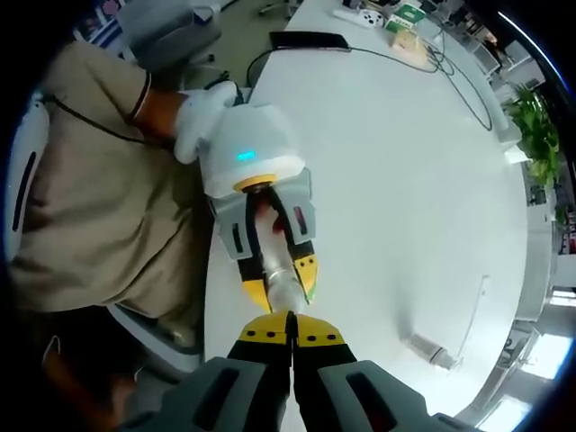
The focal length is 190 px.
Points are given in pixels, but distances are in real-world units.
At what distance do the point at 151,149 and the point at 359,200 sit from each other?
315mm

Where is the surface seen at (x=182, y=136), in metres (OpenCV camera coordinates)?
(-0.067, -0.050, 0.090)

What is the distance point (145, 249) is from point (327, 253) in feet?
0.803

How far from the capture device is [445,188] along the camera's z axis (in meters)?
0.272

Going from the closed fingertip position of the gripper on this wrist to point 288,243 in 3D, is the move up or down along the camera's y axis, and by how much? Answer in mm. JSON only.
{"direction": "up", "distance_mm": 35}

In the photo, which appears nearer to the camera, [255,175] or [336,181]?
[255,175]

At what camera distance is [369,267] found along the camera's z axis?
23.9cm

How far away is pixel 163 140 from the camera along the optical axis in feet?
0.786

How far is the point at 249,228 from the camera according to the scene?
6.57 inches

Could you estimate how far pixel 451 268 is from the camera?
263mm

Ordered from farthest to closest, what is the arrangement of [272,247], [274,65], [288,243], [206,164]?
[274,65] → [272,247] → [288,243] → [206,164]

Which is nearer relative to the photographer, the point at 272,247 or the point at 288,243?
the point at 288,243

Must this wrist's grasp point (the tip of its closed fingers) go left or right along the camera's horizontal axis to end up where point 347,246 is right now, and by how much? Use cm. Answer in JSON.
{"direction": "right", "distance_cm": 5.5}

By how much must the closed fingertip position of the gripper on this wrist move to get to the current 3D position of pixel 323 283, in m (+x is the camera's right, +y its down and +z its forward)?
(0.023, 0.022, 0.102)

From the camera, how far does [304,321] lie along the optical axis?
3.54 inches

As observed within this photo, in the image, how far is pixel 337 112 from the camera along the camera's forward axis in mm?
250

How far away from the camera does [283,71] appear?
24.5 cm

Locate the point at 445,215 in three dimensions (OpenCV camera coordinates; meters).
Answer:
(0.267, -0.011, 0.267)

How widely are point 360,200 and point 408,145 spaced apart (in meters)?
0.146

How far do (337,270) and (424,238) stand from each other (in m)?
0.158

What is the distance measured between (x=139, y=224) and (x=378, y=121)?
1.275 feet

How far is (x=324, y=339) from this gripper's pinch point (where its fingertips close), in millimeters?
53

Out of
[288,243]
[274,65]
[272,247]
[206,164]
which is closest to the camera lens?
[206,164]

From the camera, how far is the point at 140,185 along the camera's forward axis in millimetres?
191

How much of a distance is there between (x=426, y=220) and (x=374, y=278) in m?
0.132

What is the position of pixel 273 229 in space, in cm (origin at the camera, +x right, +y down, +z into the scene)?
(-2.7, 1.0, 22.0)

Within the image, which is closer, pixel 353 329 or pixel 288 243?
pixel 288 243
